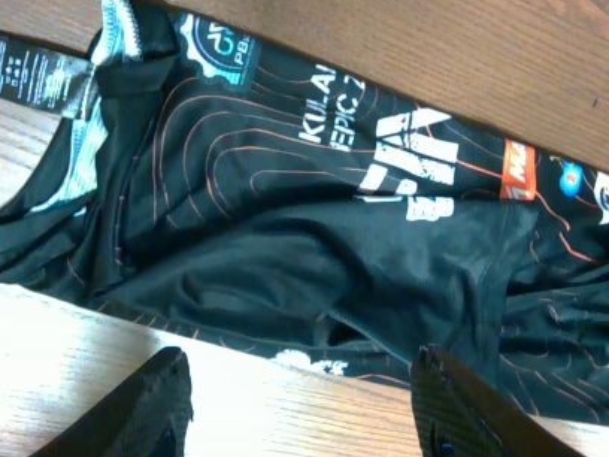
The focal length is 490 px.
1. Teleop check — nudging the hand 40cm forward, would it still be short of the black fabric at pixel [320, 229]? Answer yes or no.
no
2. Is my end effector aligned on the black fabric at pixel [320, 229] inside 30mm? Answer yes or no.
no
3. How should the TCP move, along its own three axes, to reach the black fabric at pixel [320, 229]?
right by 1.1cm, then down by 6.4cm, then forward by 17.0cm
